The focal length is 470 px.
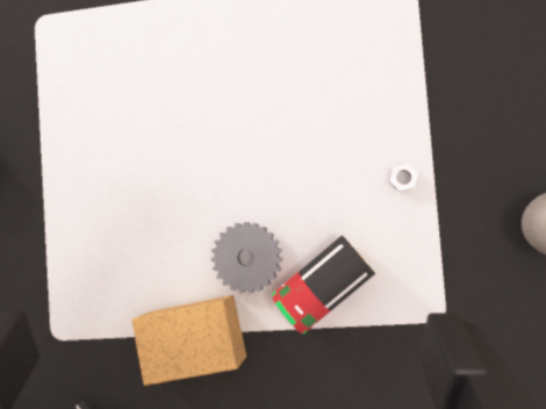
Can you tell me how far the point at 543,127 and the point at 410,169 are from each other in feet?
0.296

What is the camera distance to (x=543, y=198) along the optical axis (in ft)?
0.933

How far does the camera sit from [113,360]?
1.120ft

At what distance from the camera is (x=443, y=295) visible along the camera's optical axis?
0.313m

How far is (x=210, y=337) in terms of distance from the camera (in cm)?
30.0

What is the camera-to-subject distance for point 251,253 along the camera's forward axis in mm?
332

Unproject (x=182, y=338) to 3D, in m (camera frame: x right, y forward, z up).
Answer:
(-0.058, 0.302, -0.086)

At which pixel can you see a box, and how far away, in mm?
[189, 341], 301 mm

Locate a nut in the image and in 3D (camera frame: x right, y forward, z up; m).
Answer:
(409,172), at (0.090, 0.315, 0.021)

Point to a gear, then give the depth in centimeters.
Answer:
(232, 262), 32.4 centimeters

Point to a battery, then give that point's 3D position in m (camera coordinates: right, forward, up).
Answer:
(322, 285), at (0.031, 0.291, -0.050)

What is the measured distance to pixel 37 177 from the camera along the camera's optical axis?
35.8 centimetres

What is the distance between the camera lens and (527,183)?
311 millimetres

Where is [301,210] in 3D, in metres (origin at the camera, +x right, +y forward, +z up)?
(0.020, 0.329, -0.005)

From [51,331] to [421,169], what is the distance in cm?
29.0

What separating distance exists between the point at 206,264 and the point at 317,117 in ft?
0.425

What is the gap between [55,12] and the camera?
36.4 cm
